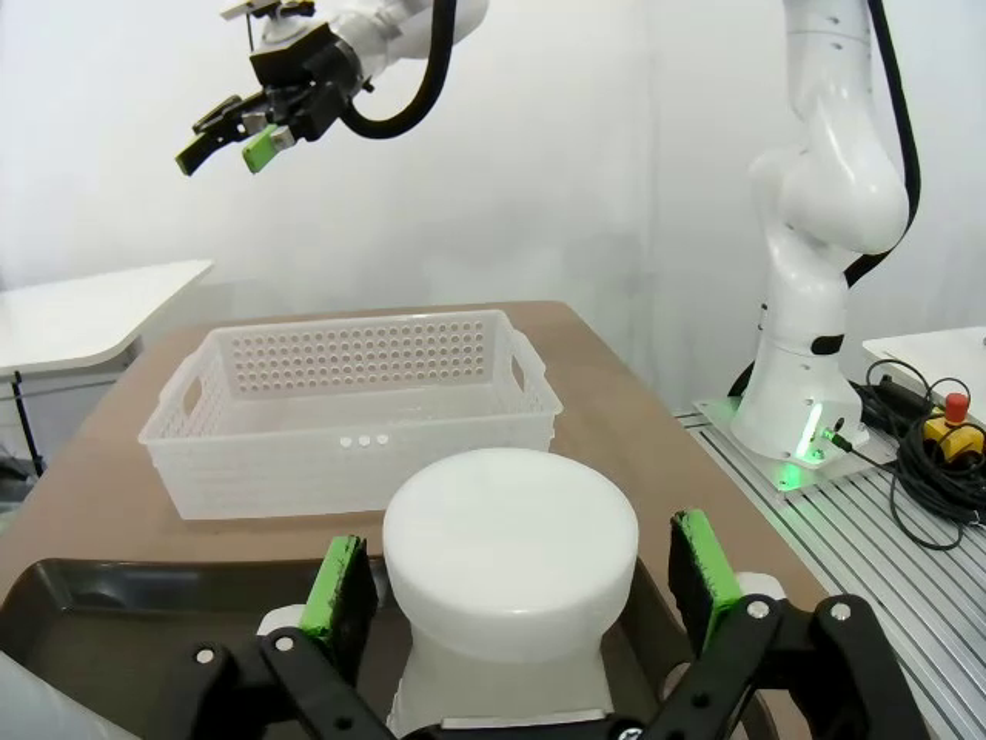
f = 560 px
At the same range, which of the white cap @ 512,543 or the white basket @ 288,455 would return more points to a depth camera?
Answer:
the white basket
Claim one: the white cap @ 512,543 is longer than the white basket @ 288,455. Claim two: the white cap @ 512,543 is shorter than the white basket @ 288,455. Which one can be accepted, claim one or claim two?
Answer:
claim two
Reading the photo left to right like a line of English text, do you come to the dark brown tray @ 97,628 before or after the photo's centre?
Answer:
before
